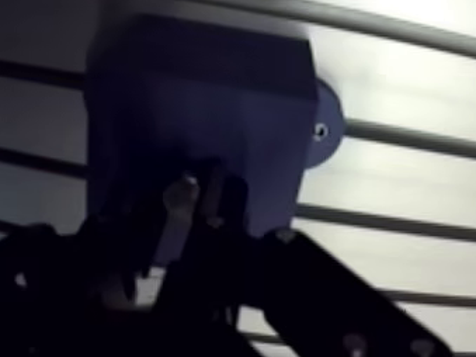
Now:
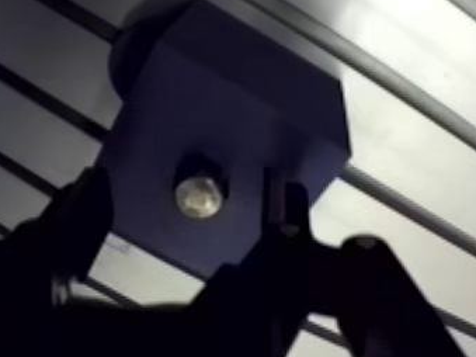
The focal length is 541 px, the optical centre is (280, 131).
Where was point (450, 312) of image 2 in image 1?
out of view
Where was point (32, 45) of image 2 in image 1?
[16, 121]
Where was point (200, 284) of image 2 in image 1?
hidden
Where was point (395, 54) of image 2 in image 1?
out of view
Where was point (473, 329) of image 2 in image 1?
out of view
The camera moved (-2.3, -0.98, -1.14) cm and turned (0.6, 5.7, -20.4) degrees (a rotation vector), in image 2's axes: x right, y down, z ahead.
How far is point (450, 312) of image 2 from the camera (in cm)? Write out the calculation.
Same point in image 1: out of view, so can't triangulate
Depth by eye ≈ 30.1 cm
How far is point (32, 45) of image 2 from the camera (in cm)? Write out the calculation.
Same point in image 1: (16, 121)
Lens distortion: too large to triangulate
Depth by eye ≈ 24.1 cm
